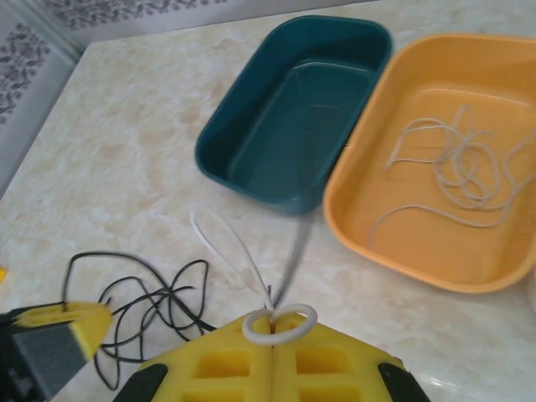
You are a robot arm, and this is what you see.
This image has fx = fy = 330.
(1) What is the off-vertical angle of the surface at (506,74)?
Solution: 7°
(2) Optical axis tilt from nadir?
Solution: 32°
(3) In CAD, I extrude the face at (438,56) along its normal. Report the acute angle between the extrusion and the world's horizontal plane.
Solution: 10°
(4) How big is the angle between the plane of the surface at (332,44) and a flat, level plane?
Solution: 81°
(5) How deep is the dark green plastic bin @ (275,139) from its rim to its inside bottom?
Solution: 6.4 cm
